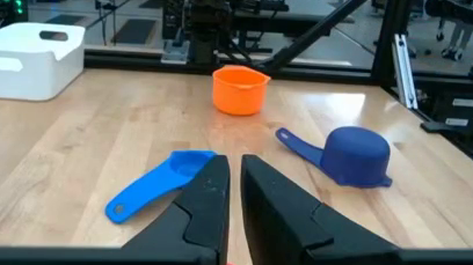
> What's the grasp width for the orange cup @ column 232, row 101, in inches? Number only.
3.2
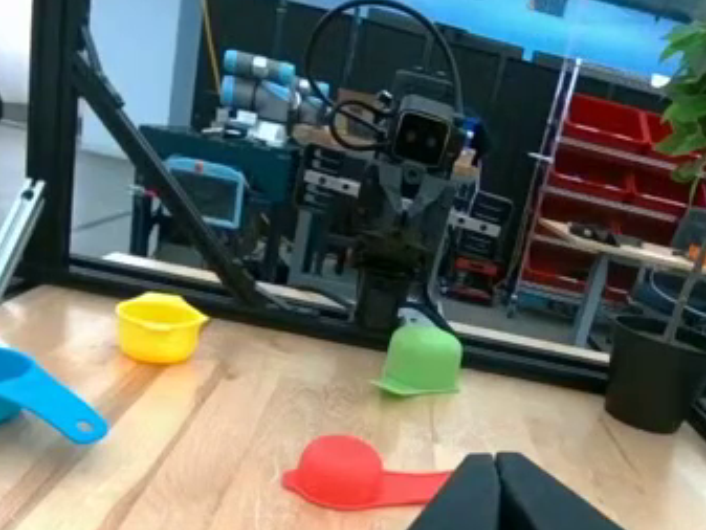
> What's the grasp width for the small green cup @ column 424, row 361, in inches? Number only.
2.8
